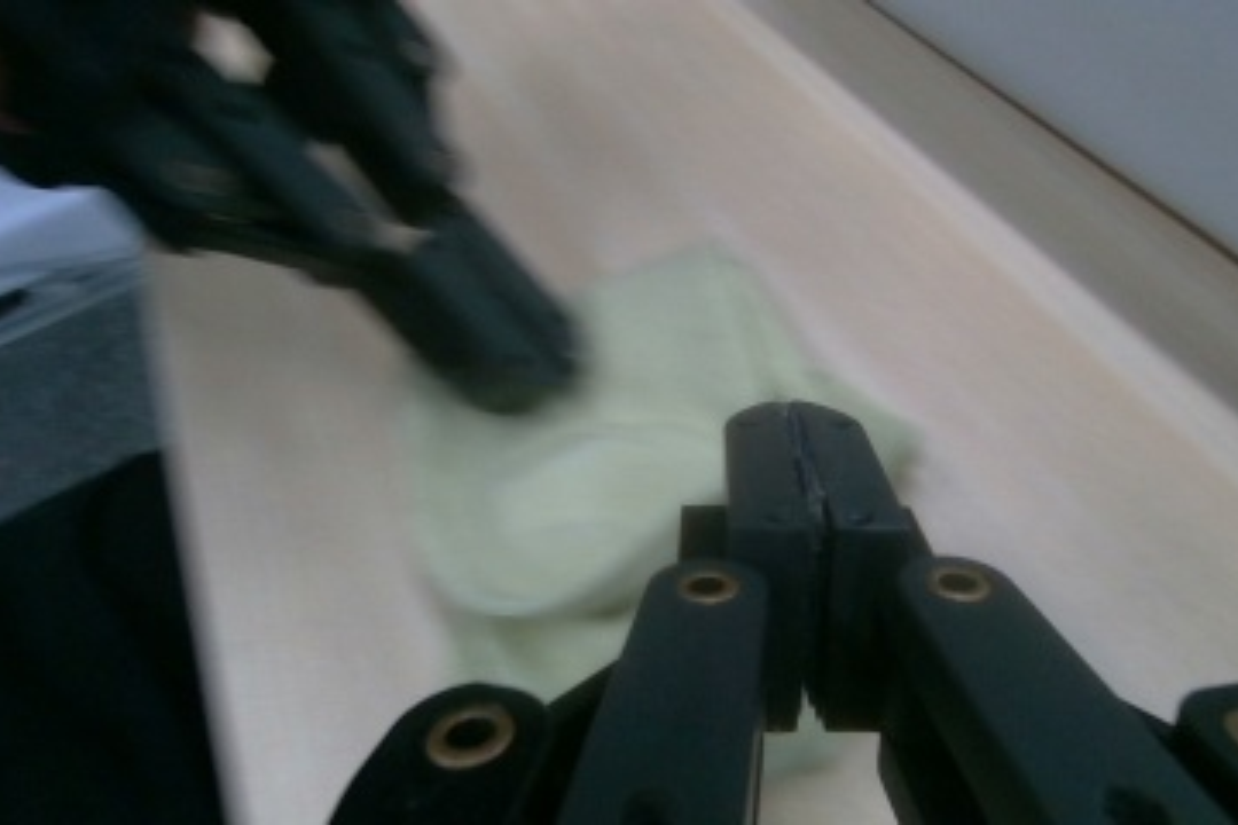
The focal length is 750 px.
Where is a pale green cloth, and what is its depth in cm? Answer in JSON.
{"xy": [555, 489], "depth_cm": 15.6}
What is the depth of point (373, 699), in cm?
14.2
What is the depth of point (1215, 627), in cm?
13.4
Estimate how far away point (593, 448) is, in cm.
16.1
